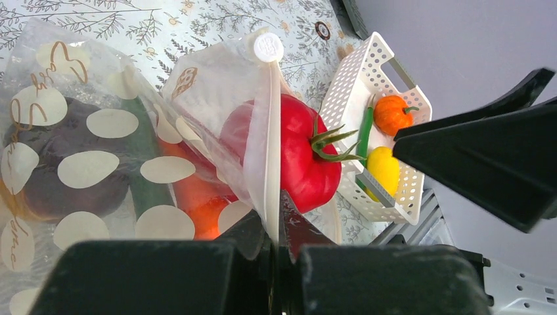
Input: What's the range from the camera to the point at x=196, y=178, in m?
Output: 0.225 m, roughly.
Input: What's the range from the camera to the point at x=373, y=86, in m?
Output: 0.595 m, roughly.
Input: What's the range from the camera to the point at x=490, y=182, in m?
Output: 0.154 m, roughly.
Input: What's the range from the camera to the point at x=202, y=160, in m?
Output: 0.229 m, roughly.
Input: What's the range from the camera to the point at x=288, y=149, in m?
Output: 0.152 m, roughly.
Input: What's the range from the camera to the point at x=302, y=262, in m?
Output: 0.034 m, roughly.
